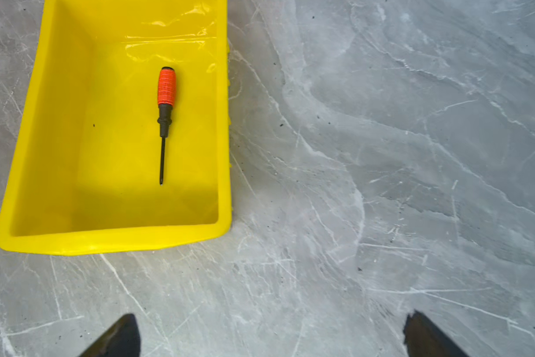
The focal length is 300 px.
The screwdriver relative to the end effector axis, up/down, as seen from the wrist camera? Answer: up 1.7 cm
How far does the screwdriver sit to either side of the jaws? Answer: left 11.6 cm
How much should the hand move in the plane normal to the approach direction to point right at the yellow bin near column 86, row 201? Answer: left 19.1 cm and down 8.7 cm
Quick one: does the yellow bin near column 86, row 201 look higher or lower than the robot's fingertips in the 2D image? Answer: higher
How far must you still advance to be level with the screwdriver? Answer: 27.1 cm
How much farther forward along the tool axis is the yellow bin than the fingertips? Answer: 19.7 cm
